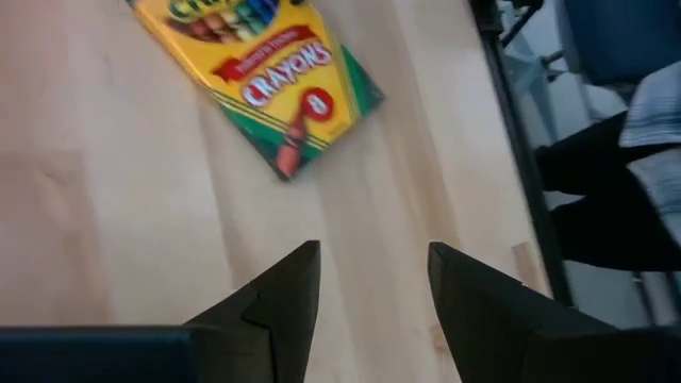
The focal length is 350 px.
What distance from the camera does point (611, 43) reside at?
3.038 ft

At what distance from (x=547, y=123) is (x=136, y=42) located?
5.262ft

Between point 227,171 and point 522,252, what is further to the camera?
point 522,252

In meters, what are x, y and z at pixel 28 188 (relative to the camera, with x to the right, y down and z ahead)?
(-0.112, -0.002, 0.122)

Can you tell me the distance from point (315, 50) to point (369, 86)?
0.112ft

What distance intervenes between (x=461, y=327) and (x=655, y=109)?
2.854ft

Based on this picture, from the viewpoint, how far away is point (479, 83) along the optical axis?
22.5cm

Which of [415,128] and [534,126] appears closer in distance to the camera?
[415,128]

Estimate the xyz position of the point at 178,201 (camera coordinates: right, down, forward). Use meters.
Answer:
(-0.068, 0.003, 0.141)

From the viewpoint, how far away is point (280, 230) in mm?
156

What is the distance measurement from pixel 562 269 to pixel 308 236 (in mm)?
176

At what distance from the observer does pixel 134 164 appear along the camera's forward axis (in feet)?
0.45

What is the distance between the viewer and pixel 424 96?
204 mm

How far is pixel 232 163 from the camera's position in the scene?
0.499 feet

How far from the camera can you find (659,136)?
2.190ft

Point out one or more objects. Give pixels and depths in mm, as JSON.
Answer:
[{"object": "crayon box", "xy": [271, 64], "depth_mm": 163}]

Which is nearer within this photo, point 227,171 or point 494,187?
point 227,171

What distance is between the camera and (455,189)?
202 millimetres
